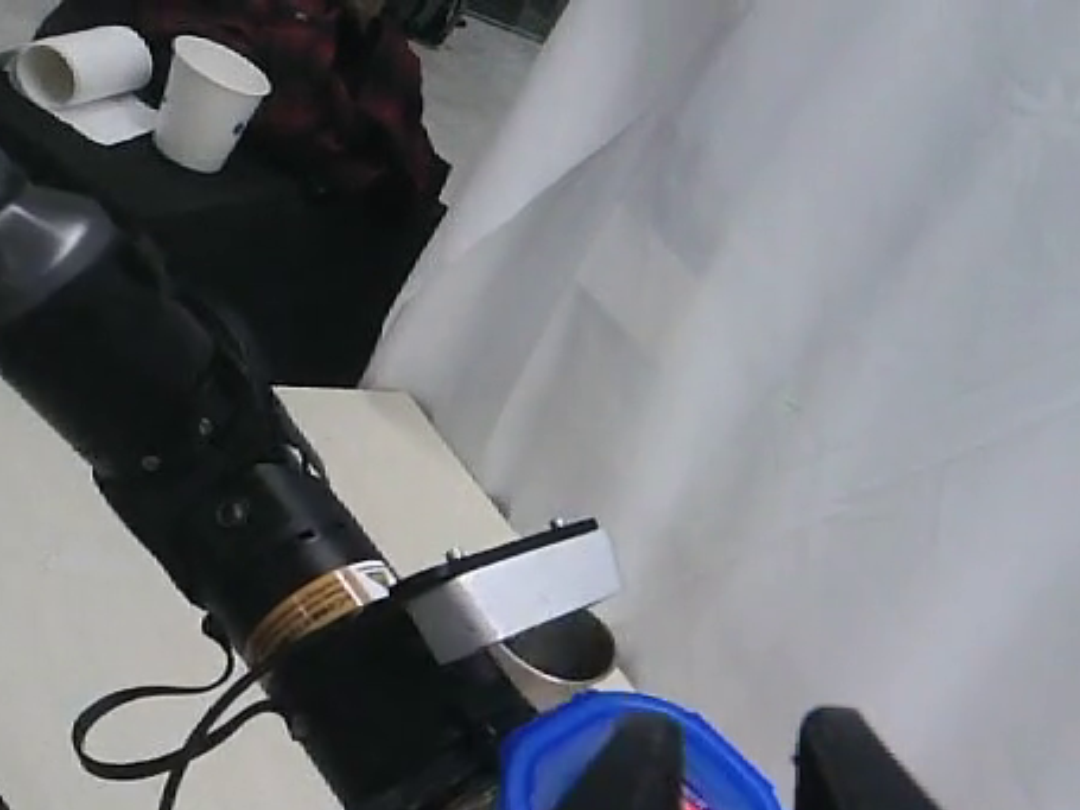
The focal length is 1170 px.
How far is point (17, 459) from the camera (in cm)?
77.3
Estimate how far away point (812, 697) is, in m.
0.825
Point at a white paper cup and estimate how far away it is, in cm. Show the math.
Pixel: (217, 89)
Edge pixels: (175, 159), (230, 51)
Size in pixels = √((230 - 175)² + (159 - 51)²) = 121 px
True size ≈ 10.1 cm
Distance from the camera = focal length × true size / size in pixels = 1170 × 10.1 / 121 = 97.7 cm
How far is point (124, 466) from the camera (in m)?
0.377
